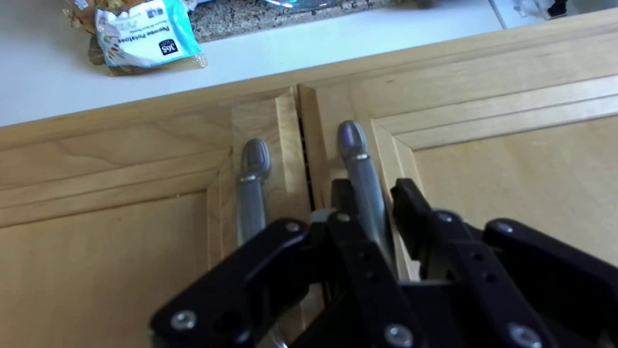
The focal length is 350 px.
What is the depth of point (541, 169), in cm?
18.5
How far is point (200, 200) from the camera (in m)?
0.197
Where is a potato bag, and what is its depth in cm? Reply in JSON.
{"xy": [144, 36], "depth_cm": 60.6}
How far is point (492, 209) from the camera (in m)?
0.180
